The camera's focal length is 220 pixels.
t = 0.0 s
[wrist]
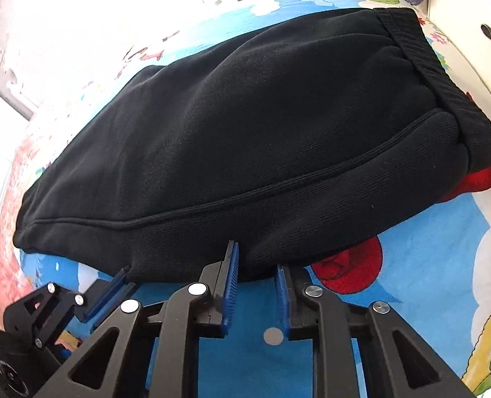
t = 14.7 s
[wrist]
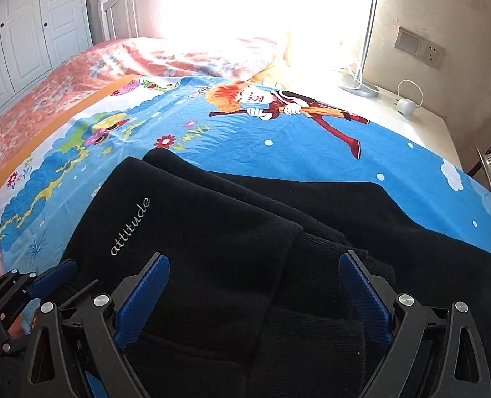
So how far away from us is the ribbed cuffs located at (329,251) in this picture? ~16.1 centimetres.
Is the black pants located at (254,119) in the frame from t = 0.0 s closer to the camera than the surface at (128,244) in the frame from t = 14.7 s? Yes.
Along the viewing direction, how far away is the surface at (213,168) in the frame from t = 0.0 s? ~13.8 centimetres.
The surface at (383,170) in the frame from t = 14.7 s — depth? ~27.2 centimetres.
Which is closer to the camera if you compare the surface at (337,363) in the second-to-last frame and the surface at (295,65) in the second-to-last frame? The surface at (337,363) in the second-to-last frame.
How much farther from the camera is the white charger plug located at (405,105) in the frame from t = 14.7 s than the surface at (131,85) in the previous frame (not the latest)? 19.5 centimetres.
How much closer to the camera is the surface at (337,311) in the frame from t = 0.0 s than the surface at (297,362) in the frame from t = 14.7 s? 5.5 centimetres.
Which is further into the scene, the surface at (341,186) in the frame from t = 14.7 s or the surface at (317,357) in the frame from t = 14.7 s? The surface at (341,186) in the frame from t = 14.7 s.
